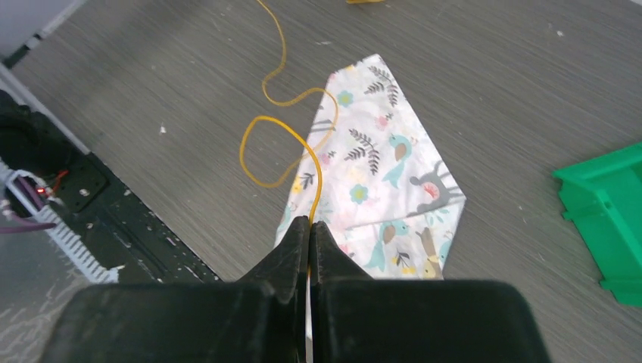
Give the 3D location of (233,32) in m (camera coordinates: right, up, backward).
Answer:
(-0.141, 0.259, -0.549)

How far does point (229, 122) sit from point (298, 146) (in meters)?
0.12

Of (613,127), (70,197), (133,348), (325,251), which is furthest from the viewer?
(70,197)

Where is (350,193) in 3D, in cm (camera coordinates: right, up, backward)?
(4.7, -1.0, -45.6)

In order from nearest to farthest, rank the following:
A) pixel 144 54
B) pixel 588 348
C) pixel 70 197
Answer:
pixel 588 348
pixel 70 197
pixel 144 54

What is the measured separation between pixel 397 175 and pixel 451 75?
179mm

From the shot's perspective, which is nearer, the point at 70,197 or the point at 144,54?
the point at 70,197

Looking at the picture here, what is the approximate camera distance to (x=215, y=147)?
50.1cm

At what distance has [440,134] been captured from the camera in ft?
1.53

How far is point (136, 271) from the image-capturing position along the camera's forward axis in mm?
463

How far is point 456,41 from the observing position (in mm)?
499

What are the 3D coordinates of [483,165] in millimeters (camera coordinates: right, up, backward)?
(230, 28, -450)

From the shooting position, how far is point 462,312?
0.03 meters

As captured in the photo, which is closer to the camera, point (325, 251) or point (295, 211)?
point (325, 251)

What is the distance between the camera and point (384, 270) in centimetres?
41.5

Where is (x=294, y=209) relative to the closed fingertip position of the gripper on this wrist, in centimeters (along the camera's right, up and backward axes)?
(-2.9, -1.5, -30.3)

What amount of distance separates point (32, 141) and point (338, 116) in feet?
1.38

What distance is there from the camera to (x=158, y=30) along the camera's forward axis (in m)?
0.57

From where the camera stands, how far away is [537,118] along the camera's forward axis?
45.7 cm

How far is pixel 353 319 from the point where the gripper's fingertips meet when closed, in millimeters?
116

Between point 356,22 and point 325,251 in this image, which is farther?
point 356,22

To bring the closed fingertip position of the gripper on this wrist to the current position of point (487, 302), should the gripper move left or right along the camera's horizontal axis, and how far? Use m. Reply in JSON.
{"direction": "right", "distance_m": 0.021}

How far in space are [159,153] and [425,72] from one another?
42.8cm

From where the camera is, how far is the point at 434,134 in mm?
468

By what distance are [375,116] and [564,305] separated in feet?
1.12

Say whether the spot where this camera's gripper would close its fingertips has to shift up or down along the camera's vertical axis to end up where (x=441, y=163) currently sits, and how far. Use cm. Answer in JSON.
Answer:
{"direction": "up", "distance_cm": 4.9}

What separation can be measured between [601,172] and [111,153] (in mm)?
682
